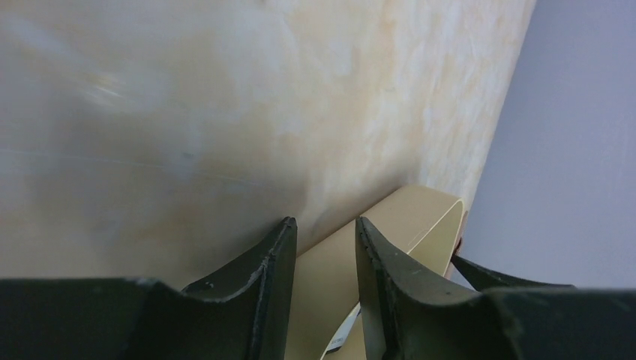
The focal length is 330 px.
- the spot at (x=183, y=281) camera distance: 11.1 centimeters
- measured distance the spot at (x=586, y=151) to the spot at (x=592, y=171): 3.0 centimeters
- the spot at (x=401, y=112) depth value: 20.1 centimeters
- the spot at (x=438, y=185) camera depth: 31.8 centimeters
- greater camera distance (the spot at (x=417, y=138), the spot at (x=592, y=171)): the spot at (x=592, y=171)
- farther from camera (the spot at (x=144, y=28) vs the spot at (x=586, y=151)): the spot at (x=586, y=151)
